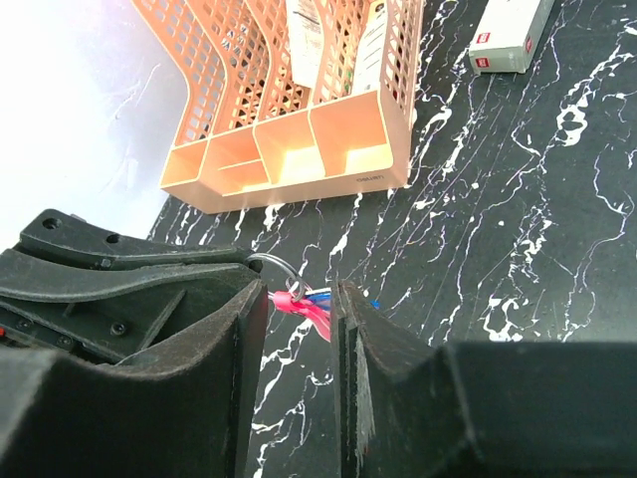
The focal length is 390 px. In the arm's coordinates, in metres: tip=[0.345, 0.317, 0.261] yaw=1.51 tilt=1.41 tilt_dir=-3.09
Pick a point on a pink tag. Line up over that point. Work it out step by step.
Pink tag: pixel (304, 308)
Going straight down, the gripper lands at: (465, 375)
Offset right in the picture ~ -0.017 m
Offset up in the picture ~ 0.003 m
Picture right, in the arm's axes = (cos(yaw), sin(yaw)) = (cos(1.51), sin(1.51)) = (0.061, 0.998)
Picture up, in the arm's axes = (-sin(yaw), cos(yaw)) = (-0.998, 0.061)
Move = offset right * picture right + offset up * picture up = -0.017 * (0.061, 0.998) + 0.003 * (-0.998, 0.061) = (-0.004, -0.017) m
Goal = tip + move = (0.345, 0.317) + (-0.004, -0.017) = (0.341, 0.300) m
Length of the move = sqrt((-0.004)**2 + (-0.017)**2) = 0.017 m
Lined up before the move (within 0.02 m)? 0.017 < 0.02, so yes
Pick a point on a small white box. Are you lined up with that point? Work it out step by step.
Small white box: pixel (510, 30)
Going straight down, the gripper lands at: (465, 375)
Offset right in the picture ~ 0.115 m
Offset up in the picture ~ 0.315 m
Picture right, in the arm's axes = (cos(yaw), sin(yaw)) = (cos(1.51), sin(1.51)) = (0.061, 0.998)
Picture up, in the arm's axes = (-sin(yaw), cos(yaw)) = (-0.998, 0.061)
Move = offset right * picture right + offset up * picture up = 0.115 * (0.061, 0.998) + 0.315 * (-0.998, 0.061) = (-0.307, 0.134) m
Goal = tip + move = (0.345, 0.317) + (-0.307, 0.134) = (0.038, 0.451) m
Length of the move = sqrt((-0.307)**2 + 0.134**2) = 0.335 m
Lined up (within 0.02 m)? 0.335 >= 0.02, so no
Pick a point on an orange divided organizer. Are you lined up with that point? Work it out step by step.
Orange divided organizer: pixel (262, 139)
Going straight down, the gripper lands at: (465, 375)
Offset right in the picture ~ -0.165 m
Offset up in the picture ~ 0.277 m
Picture right, in the arm's axes = (cos(yaw), sin(yaw)) = (cos(1.51), sin(1.51)) = (0.061, 0.998)
Picture up, in the arm's axes = (-sin(yaw), cos(yaw)) = (-0.998, 0.061)
Move = offset right * picture right + offset up * picture up = -0.165 * (0.061, 0.998) + 0.277 * (-0.998, 0.061) = (-0.287, -0.148) m
Goal = tip + move = (0.345, 0.317) + (-0.287, -0.148) = (0.058, 0.169) m
Length of the move = sqrt((-0.287)**2 + (-0.148)**2) = 0.323 m
Lined up (within 0.02 m)? 0.323 >= 0.02, so no
